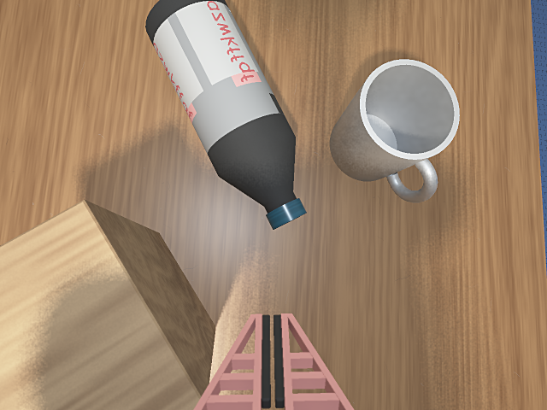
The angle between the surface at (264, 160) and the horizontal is 30 deg.
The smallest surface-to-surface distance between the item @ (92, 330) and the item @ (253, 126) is 2.5 inches.
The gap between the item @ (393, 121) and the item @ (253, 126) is 1.5 inches.
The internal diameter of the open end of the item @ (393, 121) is 2.6 inches.
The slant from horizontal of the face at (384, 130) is 0 deg.
